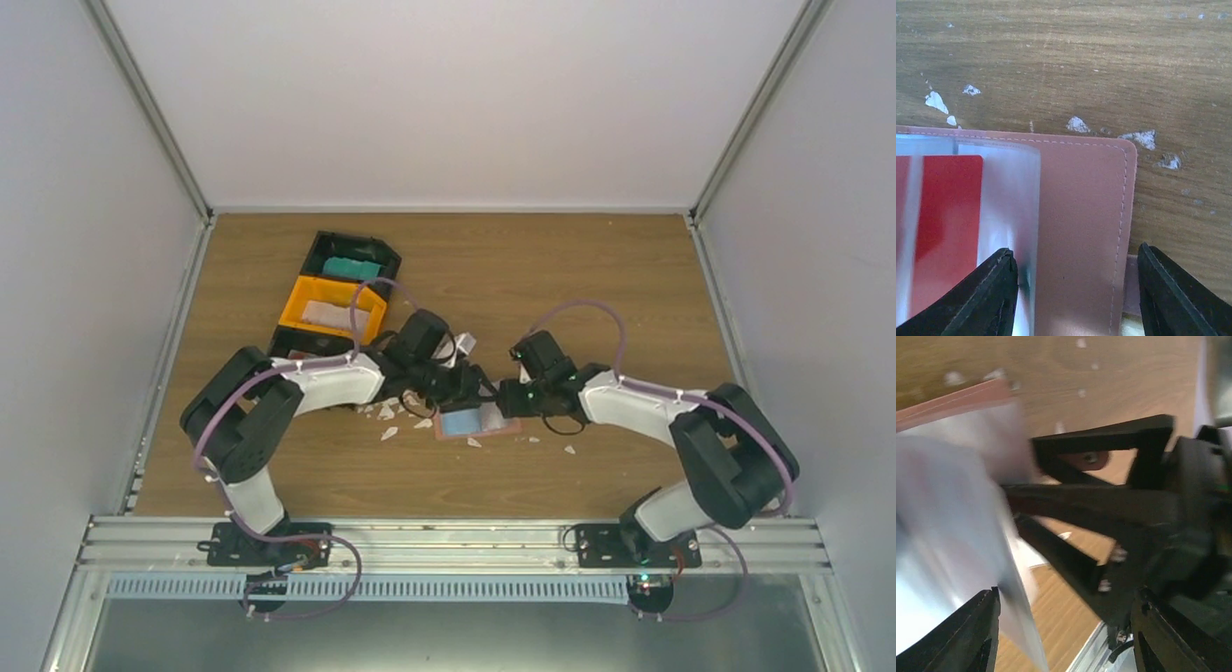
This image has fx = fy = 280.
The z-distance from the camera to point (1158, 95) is 92mm.
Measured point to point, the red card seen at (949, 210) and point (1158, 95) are 82mm apart.
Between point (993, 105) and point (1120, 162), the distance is 57mm.
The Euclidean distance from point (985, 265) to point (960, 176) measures 38mm.
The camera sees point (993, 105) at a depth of 114mm.
